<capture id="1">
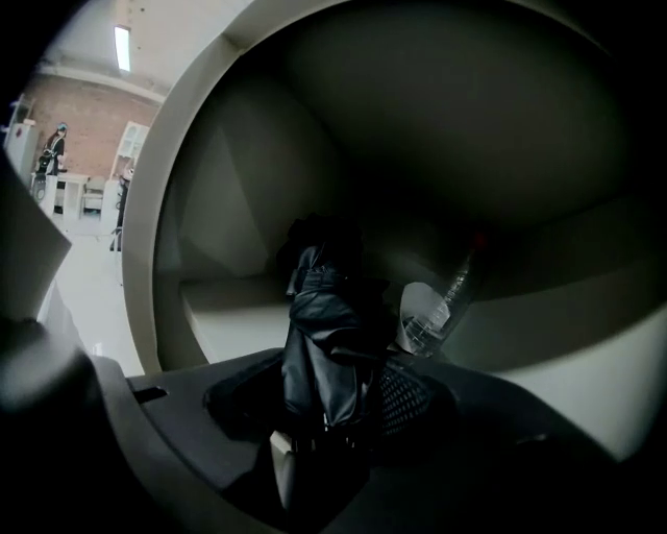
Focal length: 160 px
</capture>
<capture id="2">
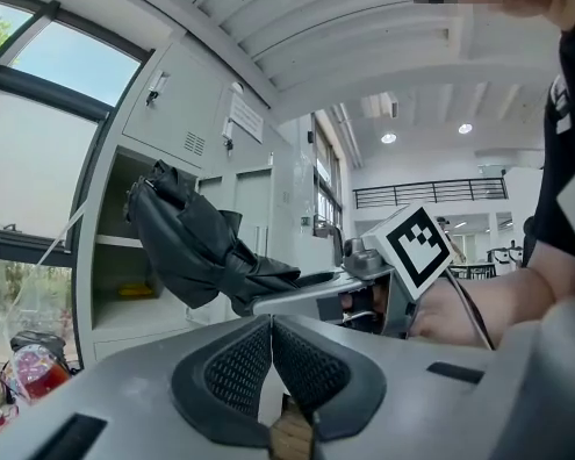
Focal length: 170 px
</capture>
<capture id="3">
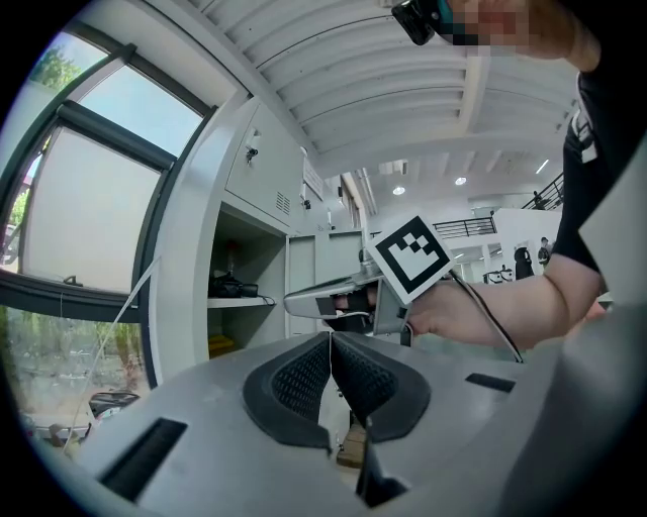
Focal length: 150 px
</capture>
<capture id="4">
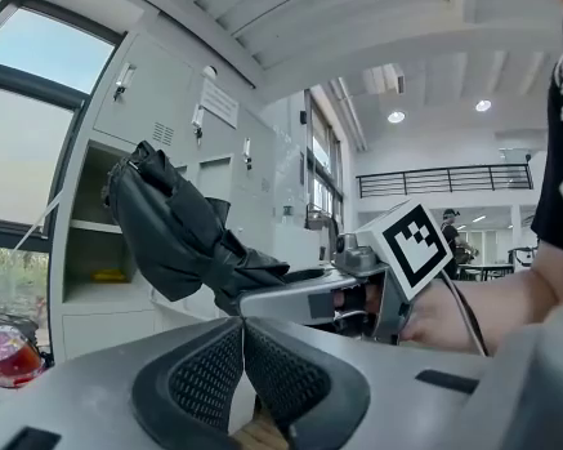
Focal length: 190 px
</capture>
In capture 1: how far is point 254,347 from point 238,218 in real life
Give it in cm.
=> roughly 13.0cm
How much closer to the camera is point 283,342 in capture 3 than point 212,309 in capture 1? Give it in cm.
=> 3.7cm
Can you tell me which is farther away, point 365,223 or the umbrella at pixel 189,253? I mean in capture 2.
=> point 365,223
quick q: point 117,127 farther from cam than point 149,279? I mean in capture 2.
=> no
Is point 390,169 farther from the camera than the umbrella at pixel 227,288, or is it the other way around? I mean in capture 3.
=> point 390,169
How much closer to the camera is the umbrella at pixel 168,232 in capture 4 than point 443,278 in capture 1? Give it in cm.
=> 11.2cm
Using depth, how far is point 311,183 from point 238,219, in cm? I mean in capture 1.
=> roughly 11.4cm
